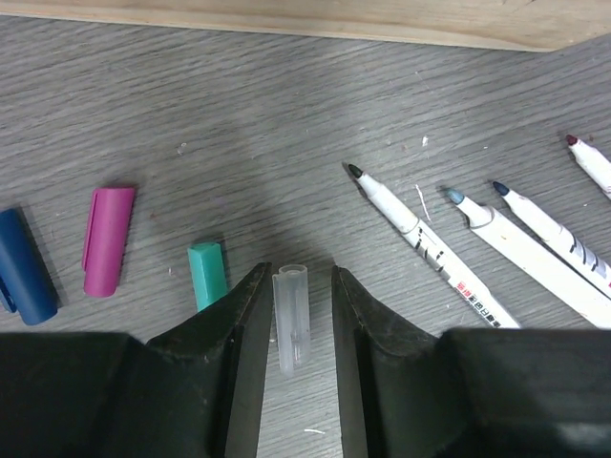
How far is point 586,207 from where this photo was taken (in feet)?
0.533

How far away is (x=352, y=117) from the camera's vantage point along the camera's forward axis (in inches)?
5.59

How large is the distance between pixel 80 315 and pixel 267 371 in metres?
0.079

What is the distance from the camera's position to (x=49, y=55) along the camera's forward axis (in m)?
0.125

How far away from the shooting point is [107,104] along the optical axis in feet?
0.428

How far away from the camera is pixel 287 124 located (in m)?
0.140

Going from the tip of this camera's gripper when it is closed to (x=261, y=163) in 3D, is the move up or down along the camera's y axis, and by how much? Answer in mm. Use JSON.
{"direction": "up", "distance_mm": 42}

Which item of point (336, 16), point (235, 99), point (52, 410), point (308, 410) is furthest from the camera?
point (308, 410)

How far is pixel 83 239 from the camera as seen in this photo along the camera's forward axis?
140mm

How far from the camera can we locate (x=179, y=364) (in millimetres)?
45

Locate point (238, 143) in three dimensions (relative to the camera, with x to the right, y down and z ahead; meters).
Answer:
(-0.025, -0.032, 0.139)

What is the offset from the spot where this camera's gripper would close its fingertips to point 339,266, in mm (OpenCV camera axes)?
(16, -2, 5)

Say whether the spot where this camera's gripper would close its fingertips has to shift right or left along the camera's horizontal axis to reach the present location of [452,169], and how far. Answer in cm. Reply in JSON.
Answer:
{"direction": "right", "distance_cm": 6.1}

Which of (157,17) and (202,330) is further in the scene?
(157,17)

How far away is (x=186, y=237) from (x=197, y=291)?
21 millimetres

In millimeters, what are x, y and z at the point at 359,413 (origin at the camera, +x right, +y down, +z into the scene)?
(10, 35, 71)

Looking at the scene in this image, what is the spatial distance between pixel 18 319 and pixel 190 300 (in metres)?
0.066

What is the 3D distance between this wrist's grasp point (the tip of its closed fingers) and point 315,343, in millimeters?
35

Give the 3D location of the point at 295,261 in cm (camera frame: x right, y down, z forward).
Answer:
(-0.4, 1.3, 15.2)

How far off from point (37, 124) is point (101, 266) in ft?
0.178

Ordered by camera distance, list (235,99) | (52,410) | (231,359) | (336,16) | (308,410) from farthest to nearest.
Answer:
(308,410) > (235,99) > (336,16) > (231,359) > (52,410)

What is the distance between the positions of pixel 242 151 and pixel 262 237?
3.4 cm

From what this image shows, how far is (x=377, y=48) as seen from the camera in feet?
0.451

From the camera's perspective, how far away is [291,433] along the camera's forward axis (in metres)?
0.170

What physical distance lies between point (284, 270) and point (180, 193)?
0.050m

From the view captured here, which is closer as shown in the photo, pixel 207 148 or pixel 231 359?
pixel 231 359

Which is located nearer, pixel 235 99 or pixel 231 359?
pixel 231 359
